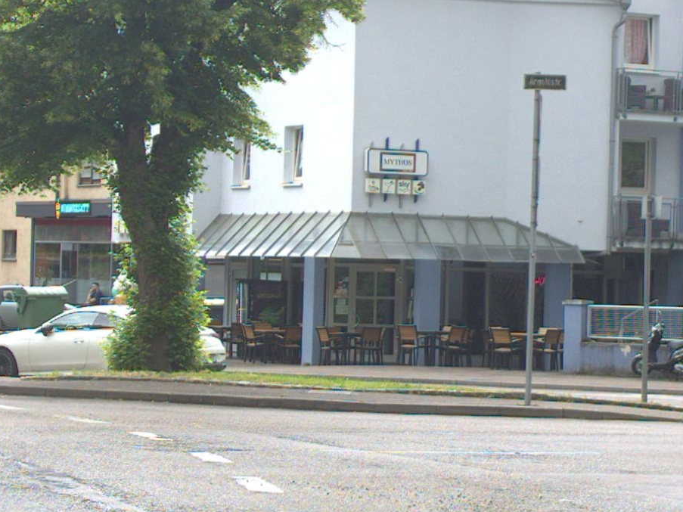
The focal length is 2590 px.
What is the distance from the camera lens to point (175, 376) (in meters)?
36.9

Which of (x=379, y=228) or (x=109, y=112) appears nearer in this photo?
(x=109, y=112)

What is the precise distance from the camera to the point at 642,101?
2300 inches

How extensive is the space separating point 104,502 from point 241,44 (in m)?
22.0

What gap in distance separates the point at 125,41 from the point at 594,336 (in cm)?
1794

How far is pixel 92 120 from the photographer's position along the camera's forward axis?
37.3m

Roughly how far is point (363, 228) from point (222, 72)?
1729 cm

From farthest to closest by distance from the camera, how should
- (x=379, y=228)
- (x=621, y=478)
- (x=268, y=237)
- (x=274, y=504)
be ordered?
(x=268, y=237) → (x=379, y=228) → (x=621, y=478) → (x=274, y=504)

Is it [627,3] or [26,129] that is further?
[627,3]

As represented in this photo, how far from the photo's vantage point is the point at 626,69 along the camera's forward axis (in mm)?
58442

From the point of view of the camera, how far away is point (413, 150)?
5666cm

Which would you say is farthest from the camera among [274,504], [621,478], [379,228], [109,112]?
[379,228]

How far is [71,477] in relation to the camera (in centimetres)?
1933

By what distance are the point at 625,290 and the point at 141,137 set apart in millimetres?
25168

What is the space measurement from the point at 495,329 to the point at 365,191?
4.43m

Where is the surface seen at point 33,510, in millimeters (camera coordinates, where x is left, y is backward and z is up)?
(1985, -16662, -1627)

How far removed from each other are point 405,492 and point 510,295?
4157 cm

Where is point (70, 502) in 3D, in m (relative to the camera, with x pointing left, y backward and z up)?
(1.82, -17.37, -1.64)

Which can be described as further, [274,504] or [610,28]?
[610,28]

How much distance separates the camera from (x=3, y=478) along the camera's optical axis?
19160mm

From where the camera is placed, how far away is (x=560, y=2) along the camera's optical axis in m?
58.3

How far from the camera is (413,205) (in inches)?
2241

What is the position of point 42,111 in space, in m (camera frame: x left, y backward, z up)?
(4.36, -37.85, 2.09)
